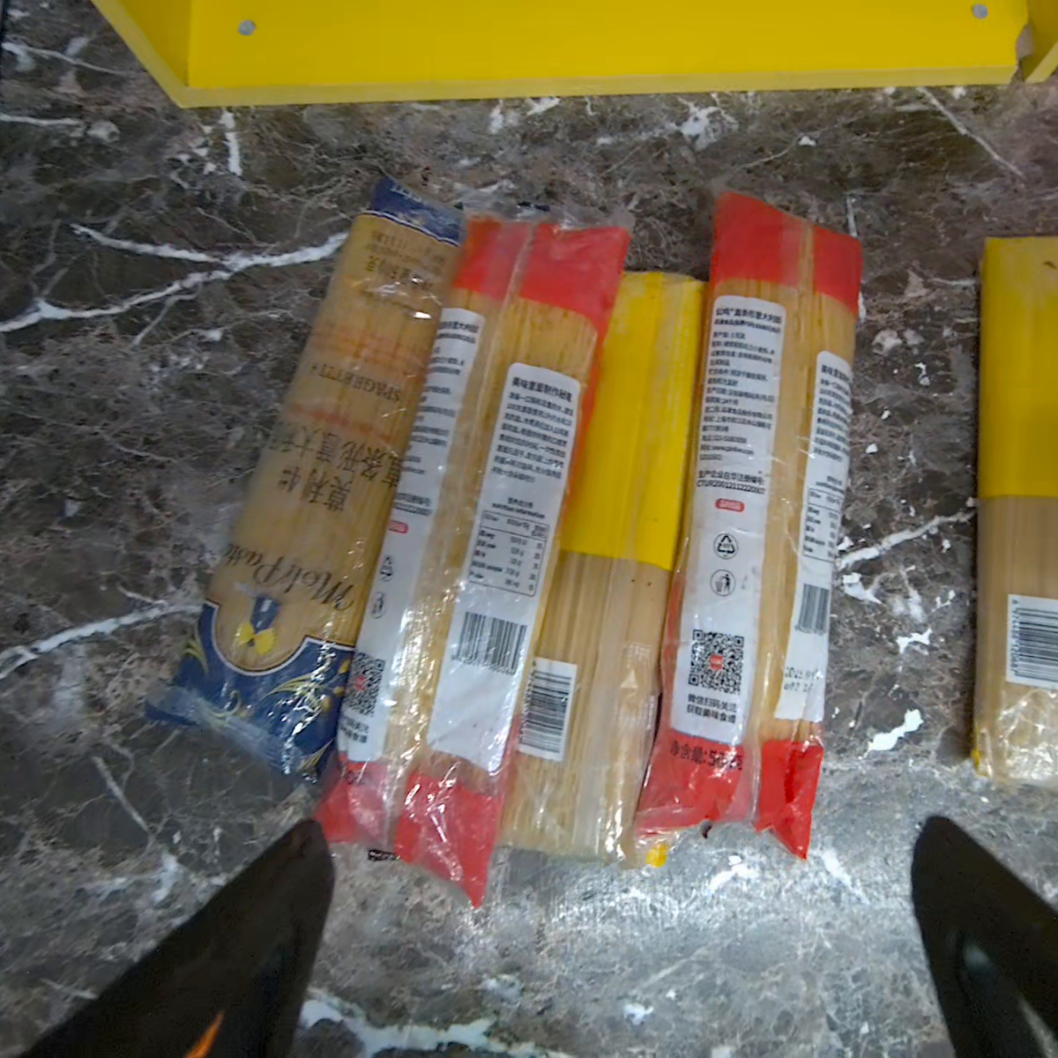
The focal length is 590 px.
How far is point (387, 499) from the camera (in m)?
0.275
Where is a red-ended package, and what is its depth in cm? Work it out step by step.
Position in the image: (754, 578)
Edges: (724, 821), (804, 221)
Size in the image = √((804 − 724)² + (821 − 221)²) = 605 px
Actual size ≈ 26.4 cm
Depth = focal length × actual size ÷ size in the image = 590 × 26.4 ÷ 605 = 25.7 cm
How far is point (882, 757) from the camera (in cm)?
29.0
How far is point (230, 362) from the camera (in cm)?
31.1
